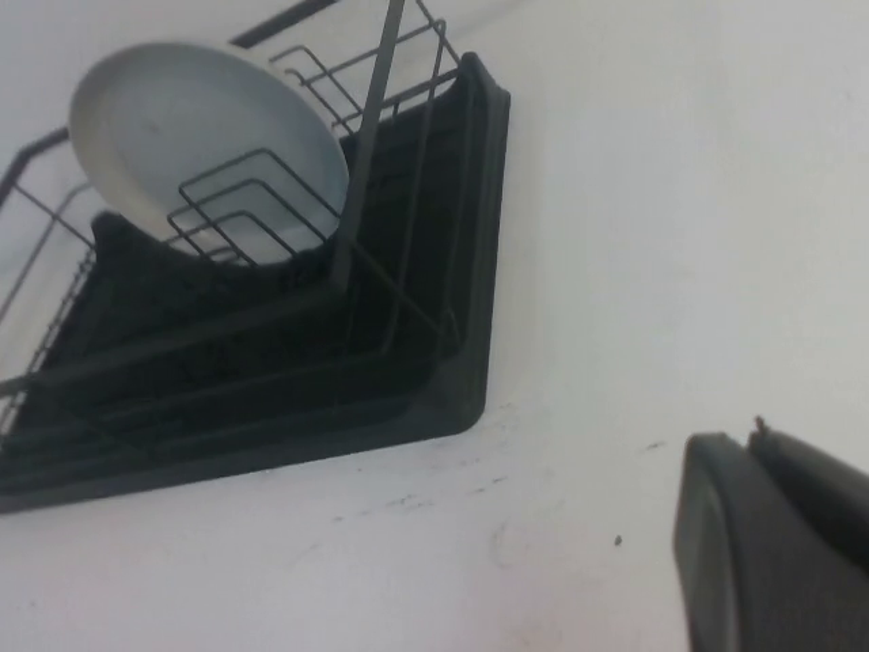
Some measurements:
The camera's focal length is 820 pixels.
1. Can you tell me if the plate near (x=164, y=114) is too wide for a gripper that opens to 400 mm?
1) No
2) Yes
1) No
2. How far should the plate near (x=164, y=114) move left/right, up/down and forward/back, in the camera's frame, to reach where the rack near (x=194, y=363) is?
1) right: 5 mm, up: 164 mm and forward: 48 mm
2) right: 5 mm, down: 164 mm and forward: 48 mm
2) right: 5 mm, down: 164 mm and forward: 48 mm
